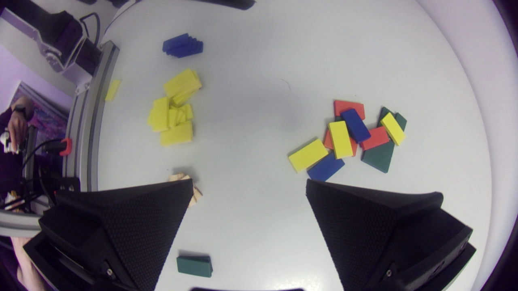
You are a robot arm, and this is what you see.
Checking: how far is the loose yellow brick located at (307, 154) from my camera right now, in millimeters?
197
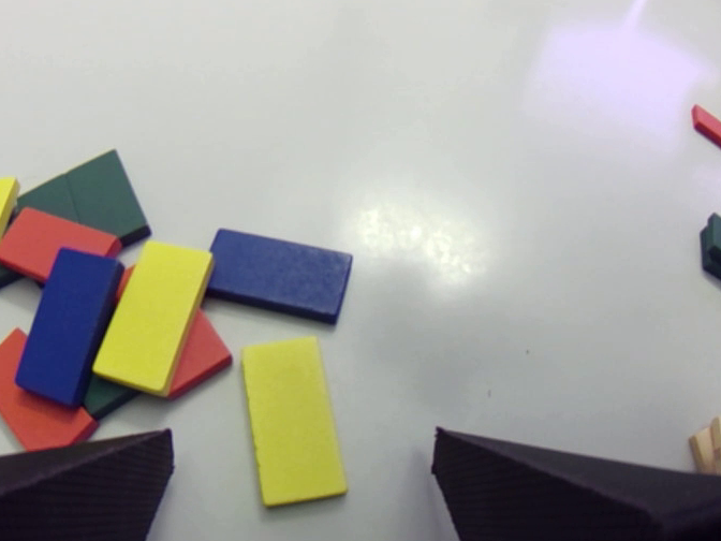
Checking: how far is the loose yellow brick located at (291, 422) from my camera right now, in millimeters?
120
